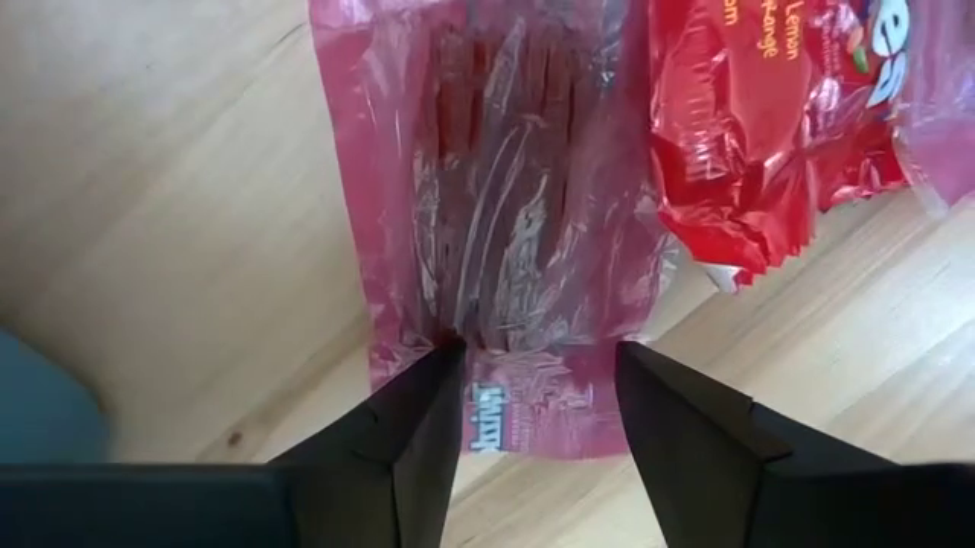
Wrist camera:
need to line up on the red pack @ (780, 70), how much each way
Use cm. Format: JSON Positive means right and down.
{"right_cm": 3.6, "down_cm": -6.0}

